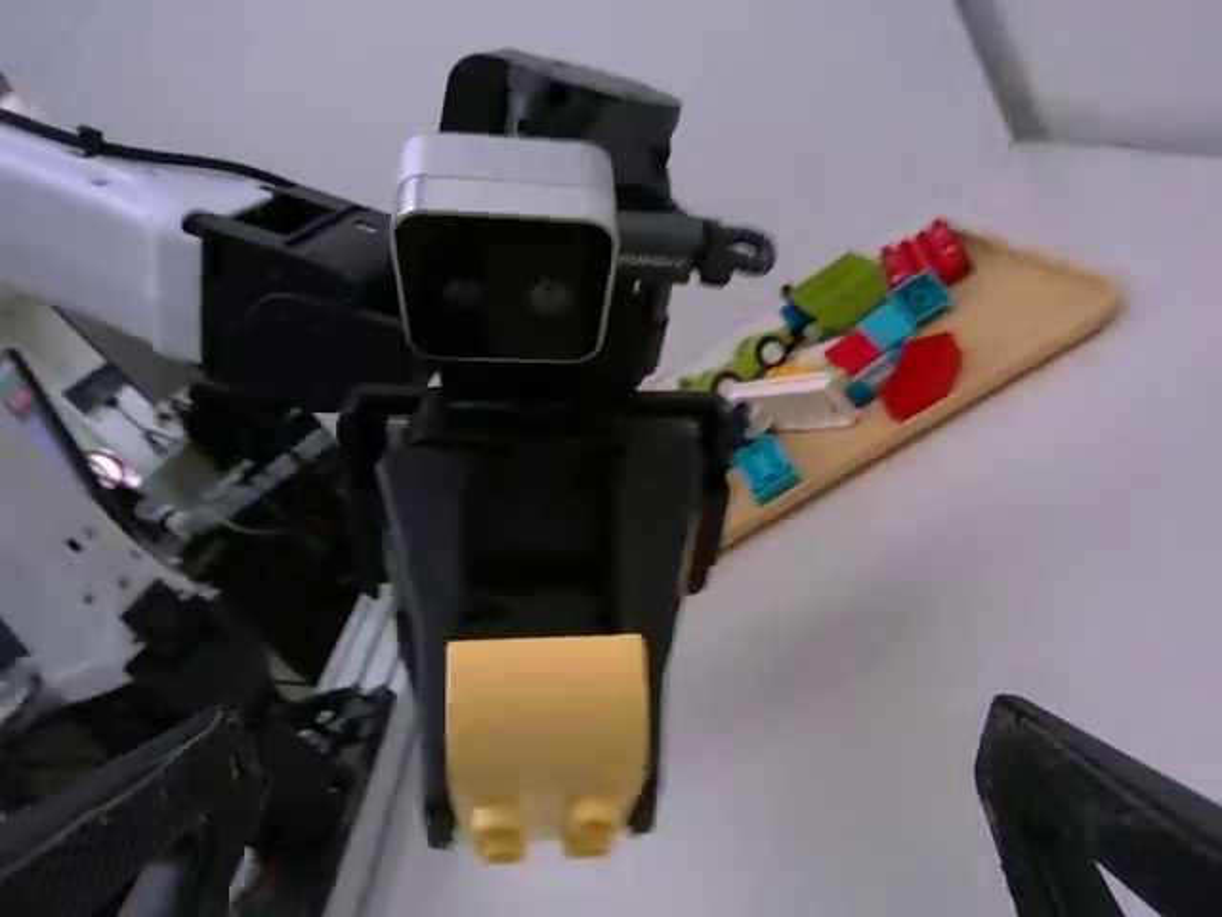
<question>gripper aperture needed for the block? Answer in cm.</question>
<answer>3.2 cm.</answer>
